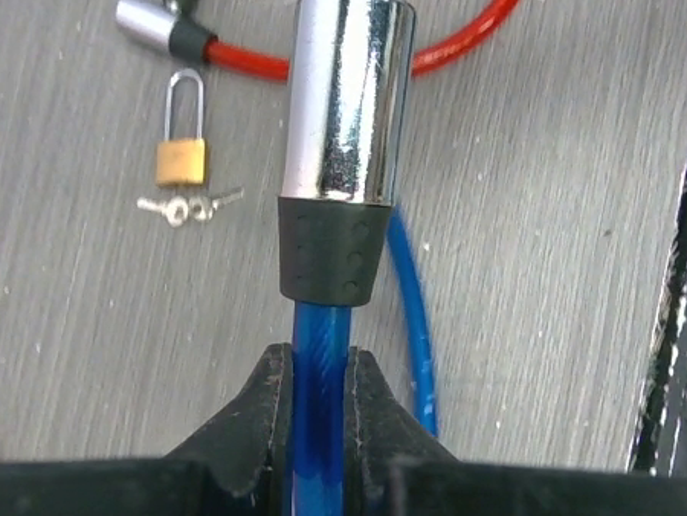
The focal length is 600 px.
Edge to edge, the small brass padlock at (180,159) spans 2.4 centimeters.
